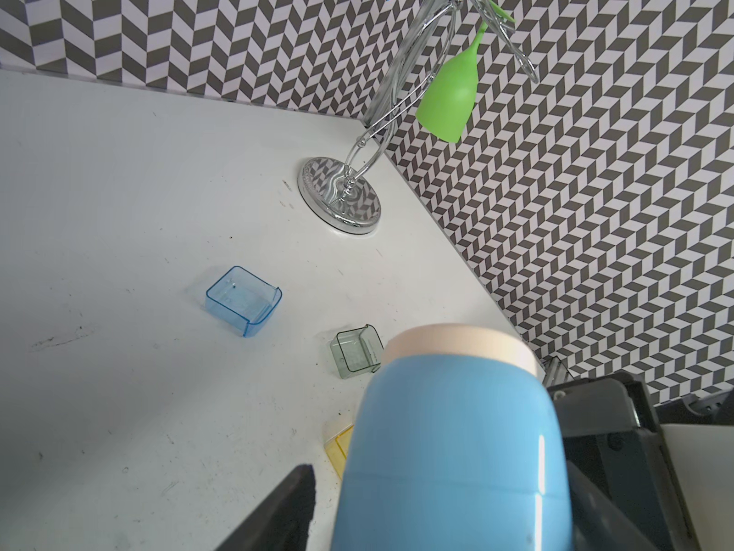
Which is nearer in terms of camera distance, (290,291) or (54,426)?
(54,426)

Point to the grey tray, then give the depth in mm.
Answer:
[356, 351], 423 mm

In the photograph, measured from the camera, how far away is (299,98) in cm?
65.5

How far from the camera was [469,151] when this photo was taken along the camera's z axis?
68.7 centimetres

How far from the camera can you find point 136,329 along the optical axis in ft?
1.058

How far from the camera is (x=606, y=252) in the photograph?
565 millimetres

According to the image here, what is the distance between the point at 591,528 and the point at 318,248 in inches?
18.22

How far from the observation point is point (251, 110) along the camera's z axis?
61.4 centimetres

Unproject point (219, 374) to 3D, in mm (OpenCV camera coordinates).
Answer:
(-143, 95, 331)

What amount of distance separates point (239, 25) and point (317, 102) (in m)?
0.208

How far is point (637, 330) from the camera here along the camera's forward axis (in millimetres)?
563

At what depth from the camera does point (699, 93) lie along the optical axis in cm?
42.7

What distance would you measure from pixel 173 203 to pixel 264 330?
18.6 cm

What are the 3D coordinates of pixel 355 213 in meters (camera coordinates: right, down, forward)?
(-0.014, -0.100, 0.560)

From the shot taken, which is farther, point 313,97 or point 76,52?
point 313,97

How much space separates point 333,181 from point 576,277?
0.537 meters

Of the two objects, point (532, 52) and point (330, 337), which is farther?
point (532, 52)

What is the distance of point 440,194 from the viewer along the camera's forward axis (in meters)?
0.758
